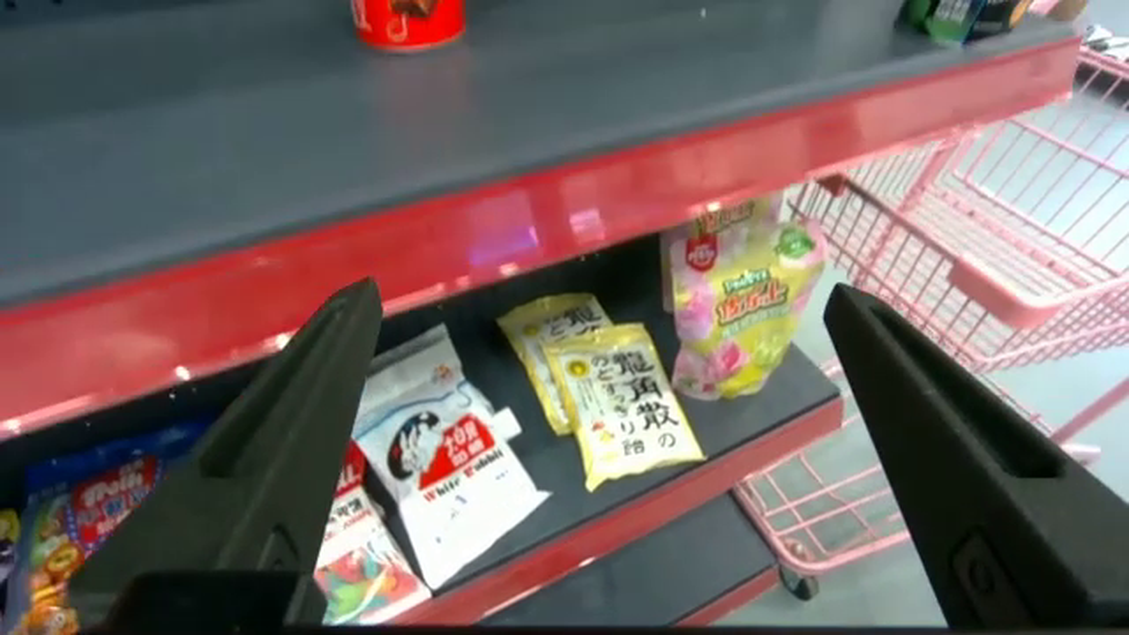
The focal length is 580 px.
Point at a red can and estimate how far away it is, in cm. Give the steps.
Position in the image: (401, 25)
Edges: (357, 25), (464, 25)
Size in pixels = 464 − 357 = 107 px
Real size ≈ 6.4 cm
Distance from the camera = focal length × real size / size in pixels = 580 × 6.4 / 107 = 34.7 cm
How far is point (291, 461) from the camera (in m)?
0.084
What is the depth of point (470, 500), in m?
0.562
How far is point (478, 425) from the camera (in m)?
0.596
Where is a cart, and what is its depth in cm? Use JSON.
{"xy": [1009, 309], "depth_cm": 51.6}
